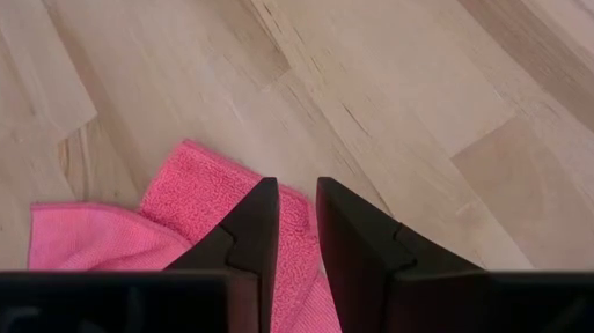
gripper-frame in-plane fingertip move to the knitted pink cloth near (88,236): 5.1 inches to the left and 3.9 inches down
camera-to-knitted pink cloth distance: 9.8 inches
